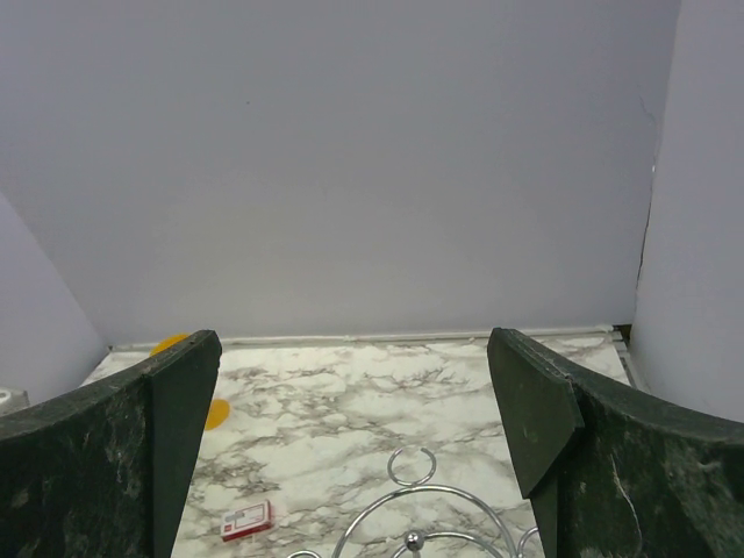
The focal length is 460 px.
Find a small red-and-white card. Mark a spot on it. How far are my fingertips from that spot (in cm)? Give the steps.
Where the fingertips would meet: pixel (353, 337), depth: about 14.9 cm
Small red-and-white card: pixel (249, 520), depth: about 64.8 cm
Ahead = object depth - fingertip depth = 64.8 - 14.9 = 49.9 cm
Right of the fingertips: about -17.1 cm
Down from the fingertips: about 32.3 cm
Distance = sqrt(ahead^2 + right^2 + down^2) = sqrt(49.9^2 + (-17.1)^2 + 32.3^2) = 61.9 cm
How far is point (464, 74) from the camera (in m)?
0.674
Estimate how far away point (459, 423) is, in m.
0.744
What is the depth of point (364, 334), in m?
0.978
